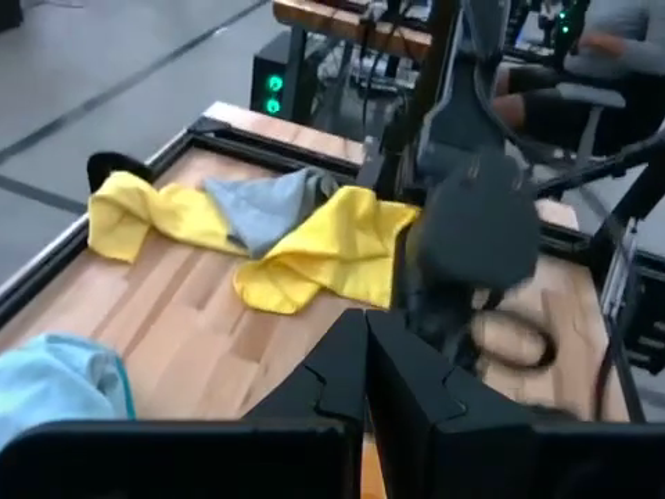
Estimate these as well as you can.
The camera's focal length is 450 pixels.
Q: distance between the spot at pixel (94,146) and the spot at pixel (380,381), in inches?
My estimate is 96.1 inches.
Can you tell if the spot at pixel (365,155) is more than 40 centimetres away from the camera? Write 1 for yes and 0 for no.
1
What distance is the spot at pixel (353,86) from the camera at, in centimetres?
292.9 centimetres.
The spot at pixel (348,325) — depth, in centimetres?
The camera is 9.4 centimetres from the spot at pixel (348,325).
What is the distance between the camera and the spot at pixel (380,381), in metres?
The camera is 0.086 metres from the spot at pixel (380,381).
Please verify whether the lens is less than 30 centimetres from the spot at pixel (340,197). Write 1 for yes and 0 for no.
0
